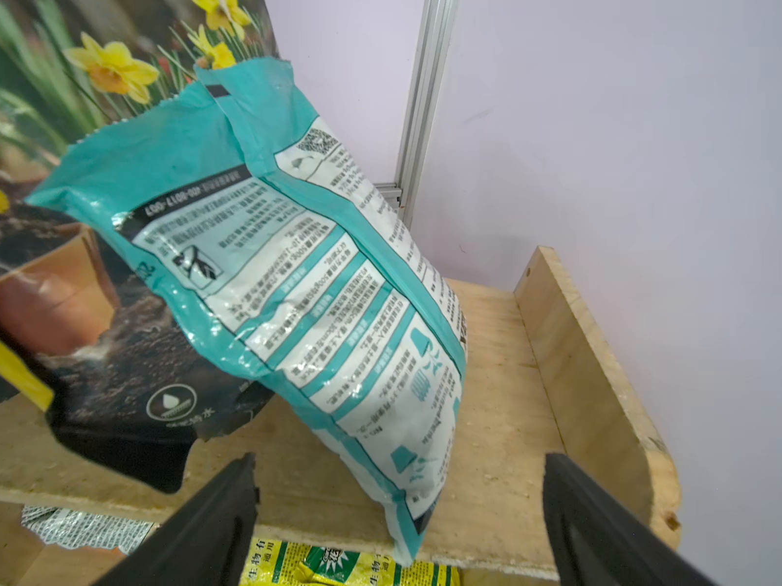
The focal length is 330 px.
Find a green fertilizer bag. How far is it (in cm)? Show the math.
Pixel: (223, 190)
Edges: (139, 114), (455, 420)
Size in the image = √((455 − 139)² + (420 − 114)²) = 440 px
Real size ≈ 16.2 cm
Distance = focal length × real size ÷ size in the image = 330 × 16.2 ÷ 440 = 12.2 cm
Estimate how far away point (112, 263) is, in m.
0.106
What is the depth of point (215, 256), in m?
0.103
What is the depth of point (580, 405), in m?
0.195
